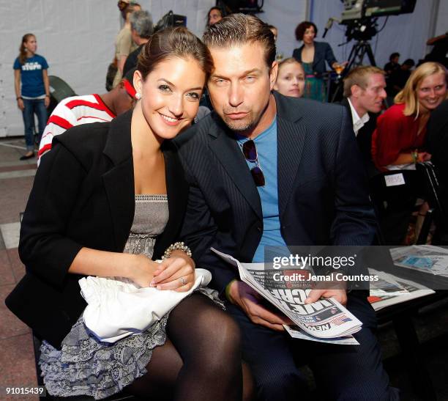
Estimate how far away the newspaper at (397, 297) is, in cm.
219.0
